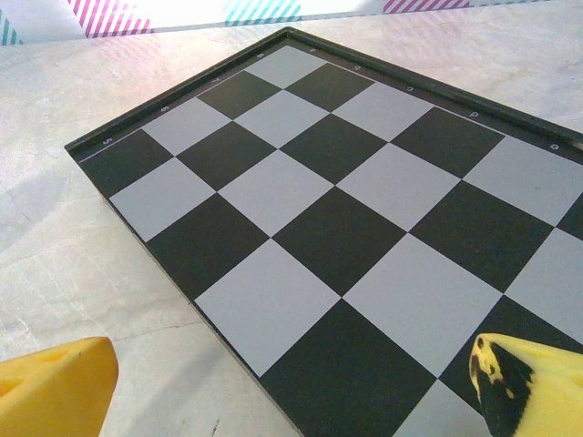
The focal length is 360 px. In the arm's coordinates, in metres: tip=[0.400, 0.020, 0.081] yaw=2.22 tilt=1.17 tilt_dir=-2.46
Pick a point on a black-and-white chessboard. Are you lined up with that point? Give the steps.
Black-and-white chessboard: at (364, 209)
Spot straight below the gripper: (300, 386)
Error right in the image ~ 0.030 m
Error up in the image ~ 0.070 m
Image right, in the arm's axes = (cos(yaw), sin(yaw)) = (cos(2.22), sin(2.22)) = (-0.605, 0.797)
Image up, in the arm's axes = (-sin(yaw), cos(yaw)) = (-0.797, -0.605)
Move = error right * image right + error up * image up = 0.030 * (-0.605, 0.797) + 0.070 * (-0.797, -0.605) = (-0.074, -0.018) m
Goal = tip + move = (0.400, 0.020) + (-0.074, -0.018) = (0.326, 0.002) m
Distance to move = sqrt((-0.074)**2 + (-0.018)**2) = 0.076 m
Lined up (within 0.02 m)? 0.076 >= 0.02, so no
